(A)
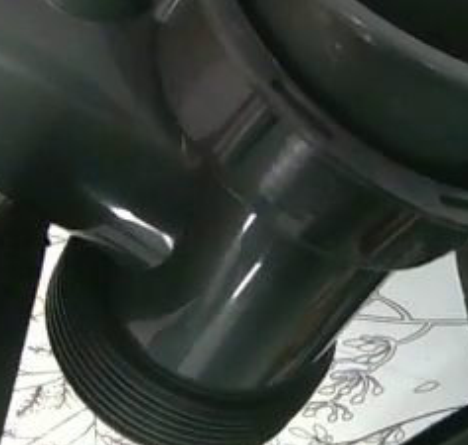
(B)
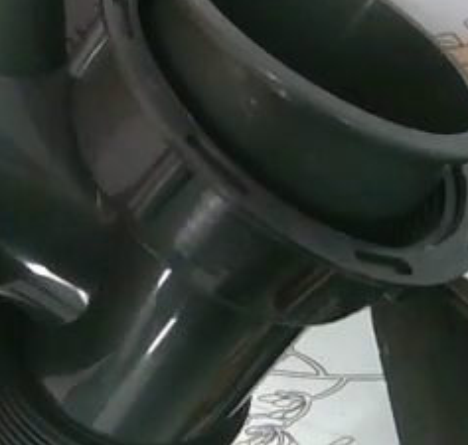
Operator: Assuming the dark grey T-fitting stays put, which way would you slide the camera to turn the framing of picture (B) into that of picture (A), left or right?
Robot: left
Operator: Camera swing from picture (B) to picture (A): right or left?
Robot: left
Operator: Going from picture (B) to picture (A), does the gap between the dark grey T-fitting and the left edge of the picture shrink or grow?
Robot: grow
